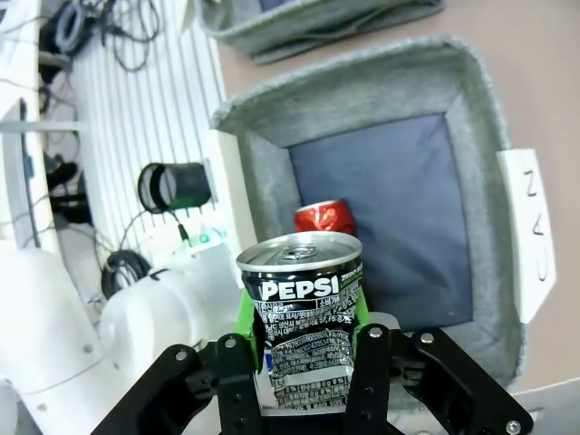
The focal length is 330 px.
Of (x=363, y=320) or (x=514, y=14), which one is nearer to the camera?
(x=363, y=320)

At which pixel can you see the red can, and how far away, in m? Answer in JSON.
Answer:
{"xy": [323, 217], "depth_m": 0.286}

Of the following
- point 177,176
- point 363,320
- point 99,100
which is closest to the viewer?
point 363,320

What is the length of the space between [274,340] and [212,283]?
1.107ft

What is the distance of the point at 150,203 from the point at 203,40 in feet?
1.005

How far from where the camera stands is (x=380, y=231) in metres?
0.320

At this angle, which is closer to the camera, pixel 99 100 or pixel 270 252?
pixel 270 252

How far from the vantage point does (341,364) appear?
11.8 centimetres

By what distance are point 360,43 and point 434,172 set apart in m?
0.151

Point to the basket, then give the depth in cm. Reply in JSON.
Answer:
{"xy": [362, 102], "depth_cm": 28.6}

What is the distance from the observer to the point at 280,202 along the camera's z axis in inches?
13.17

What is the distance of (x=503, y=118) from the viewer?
0.186m

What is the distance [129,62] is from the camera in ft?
1.911

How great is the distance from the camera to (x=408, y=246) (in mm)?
312

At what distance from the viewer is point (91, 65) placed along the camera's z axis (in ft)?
2.036

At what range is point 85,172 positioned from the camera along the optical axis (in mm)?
679

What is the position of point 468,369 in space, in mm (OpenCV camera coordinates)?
(55, 45, 85)

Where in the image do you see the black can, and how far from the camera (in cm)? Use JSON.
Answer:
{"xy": [304, 320], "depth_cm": 12.0}

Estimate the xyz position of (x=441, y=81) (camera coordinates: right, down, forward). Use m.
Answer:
(0.135, -0.127, 0.254)

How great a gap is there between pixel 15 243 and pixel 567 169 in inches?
43.63
